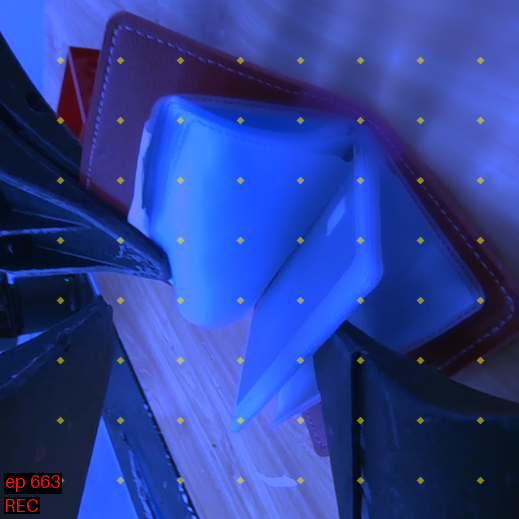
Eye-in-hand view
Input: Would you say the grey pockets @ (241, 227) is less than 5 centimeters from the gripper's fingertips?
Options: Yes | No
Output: Yes
